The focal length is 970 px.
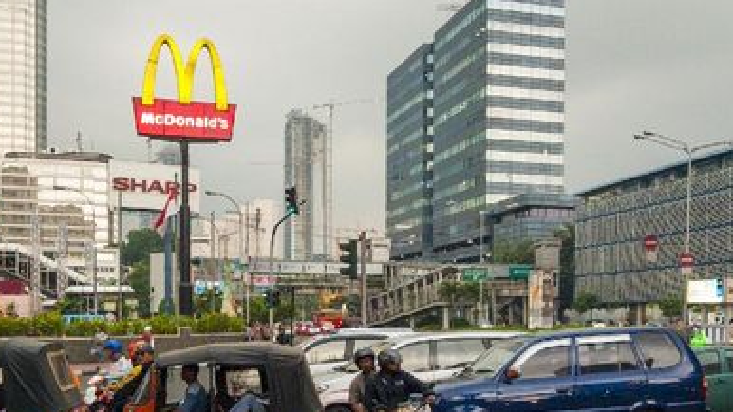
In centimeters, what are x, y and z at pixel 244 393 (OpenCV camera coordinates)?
(-144, 220, 1131)

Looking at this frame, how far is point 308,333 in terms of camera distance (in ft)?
169

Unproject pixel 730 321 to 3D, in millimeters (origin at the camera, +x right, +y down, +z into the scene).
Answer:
(17872, 5696, 47898)

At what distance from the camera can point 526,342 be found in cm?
1309

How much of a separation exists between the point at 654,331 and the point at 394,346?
4.22 m

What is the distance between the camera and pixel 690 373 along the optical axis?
13.1m

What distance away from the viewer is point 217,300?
75428 millimetres

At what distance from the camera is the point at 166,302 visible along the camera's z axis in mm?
51198

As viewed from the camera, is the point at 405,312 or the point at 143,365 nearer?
the point at 143,365

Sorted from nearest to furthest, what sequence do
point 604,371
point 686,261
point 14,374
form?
point 14,374 < point 604,371 < point 686,261

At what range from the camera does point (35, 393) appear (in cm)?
1103

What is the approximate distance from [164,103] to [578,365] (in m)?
34.1

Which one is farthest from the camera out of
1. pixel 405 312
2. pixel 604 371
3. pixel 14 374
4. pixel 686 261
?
pixel 405 312

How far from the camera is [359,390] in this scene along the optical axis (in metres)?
11.4

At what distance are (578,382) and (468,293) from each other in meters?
57.3

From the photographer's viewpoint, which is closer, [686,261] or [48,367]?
[48,367]

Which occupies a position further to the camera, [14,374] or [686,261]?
[686,261]

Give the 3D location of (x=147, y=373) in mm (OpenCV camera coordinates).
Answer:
(-2587, 1969, 11369)

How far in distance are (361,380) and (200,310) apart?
63.2m

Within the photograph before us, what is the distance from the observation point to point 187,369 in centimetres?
1088

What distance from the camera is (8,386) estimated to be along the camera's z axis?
11.0m

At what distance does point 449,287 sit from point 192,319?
94.6 feet

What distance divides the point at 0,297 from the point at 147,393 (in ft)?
191
